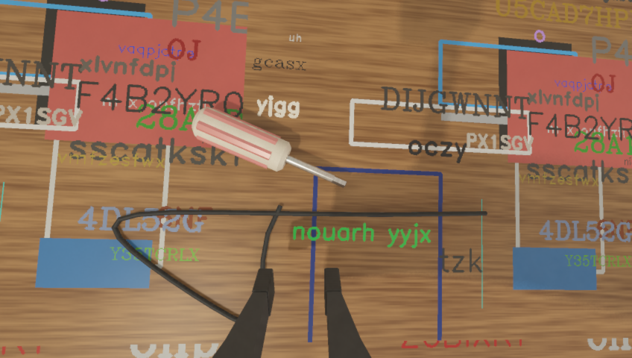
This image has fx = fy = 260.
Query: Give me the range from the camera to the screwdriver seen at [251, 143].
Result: 17.7 cm.
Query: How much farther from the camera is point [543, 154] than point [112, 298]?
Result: 3.6 cm.
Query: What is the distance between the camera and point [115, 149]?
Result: 19.1 cm.
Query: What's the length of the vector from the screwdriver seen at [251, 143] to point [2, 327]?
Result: 20.8 cm.
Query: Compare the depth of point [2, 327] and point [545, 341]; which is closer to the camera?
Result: Point [2, 327].
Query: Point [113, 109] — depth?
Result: 19.3 cm.
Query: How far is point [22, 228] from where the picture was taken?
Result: 18.3 cm.
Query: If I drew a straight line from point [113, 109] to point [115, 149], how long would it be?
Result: 3.0 cm.
